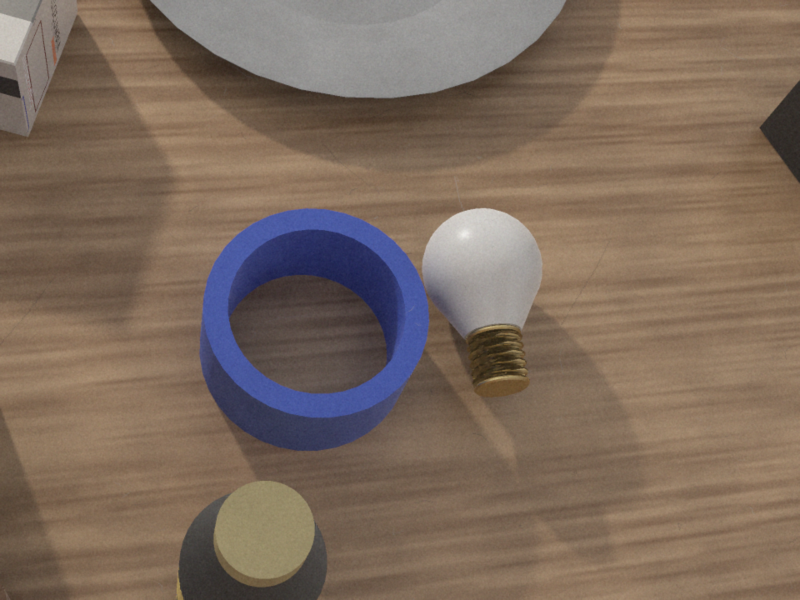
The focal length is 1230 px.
Q1. Guess how far the bottle near (253, 547) is from the lens. [cm] Roughly is fine.
A1. Roughly 37 cm

Q2. Tell me the distance from the viewpoint to the bulb near (486, 292). [cm] Roughly is fine.
A2. Roughly 54 cm

Q3. Estimate how far from the lens the spot at (384, 378) is. [cm] Roughly is fine.
A3. Roughly 52 cm

Q4. Distance from camera to the spot at (43, 476): does it exceed 80 cm?
A4. No

Q5. How far back from the lens is the spot at (73, 26)? [cm] Roughly is fine.
A5. Roughly 61 cm

Q6. Compared with the spot at (276, 411), is the spot at (191, 219) closer to the camera?
A6. No

